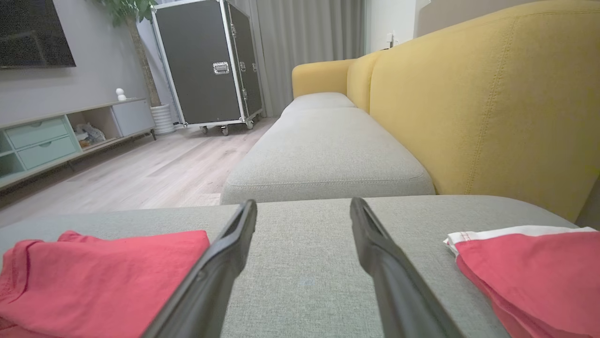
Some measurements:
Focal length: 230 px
extra camera distance point (80,284) compared to point (367,231):
115 mm
point (66,173) or point (397,157) in front:
point (397,157)
estimated depth of point (139,153):
2304 mm
point (258,265) z distance from camera:
258 mm
